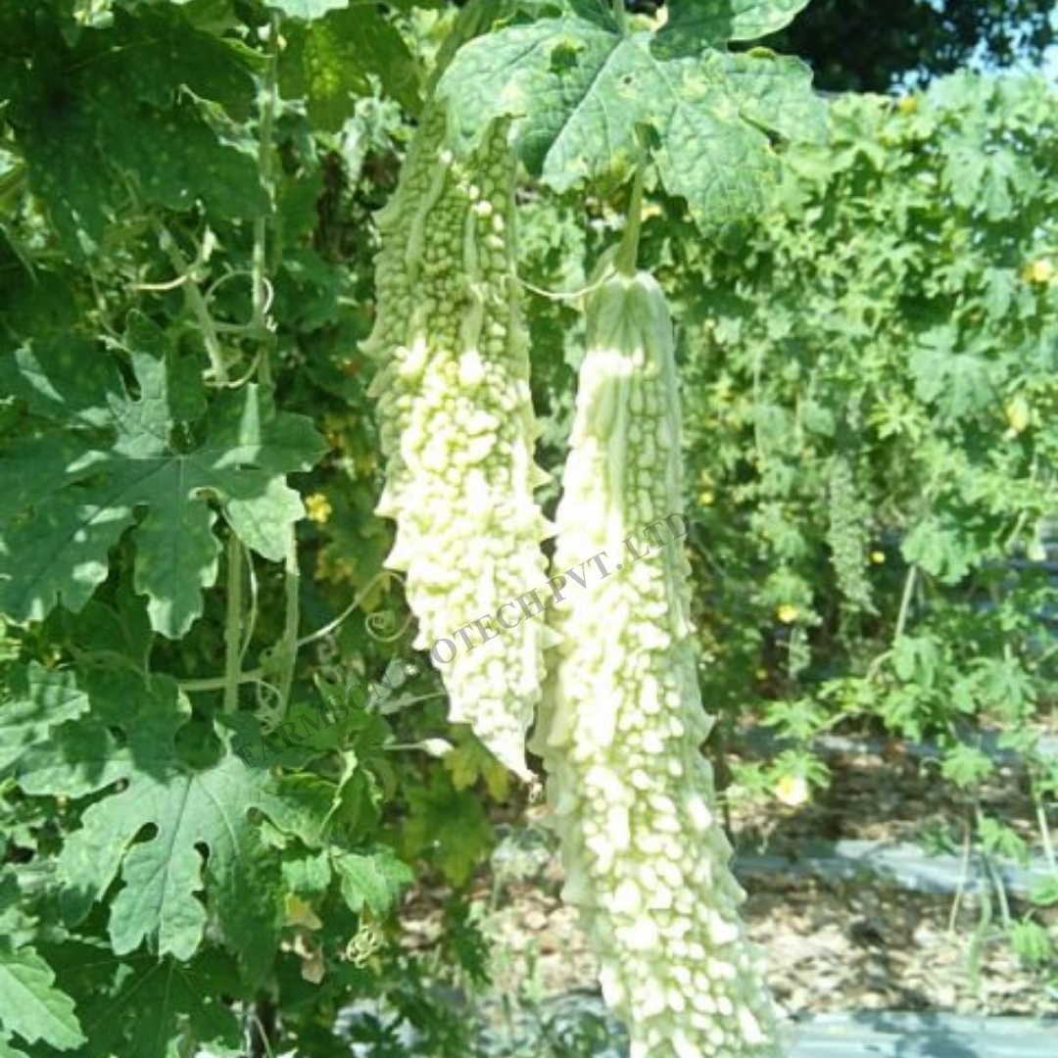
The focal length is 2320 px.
- Tell me which is bigger: the white bitter gourd at (458, 425) or the green leaf at (625, 100).
- The white bitter gourd.
- What is the maximum extent of the hanging gourd at (642, 703)? Measure in inches.
- 9.6 inches.
- Let's figure out how wide the white bitter gourd at (458, 425) is. Measure in inches.
- 1.8 inches.
- Can the hand, opened 4 inches, get around the hanging gourd at (642, 703)? (yes/no)
- Yes.
- In the actual world, the green leaf at (625, 100) is how far from the white bitter gourd at (458, 425)? Measure in inches.
- 4.7 inches.
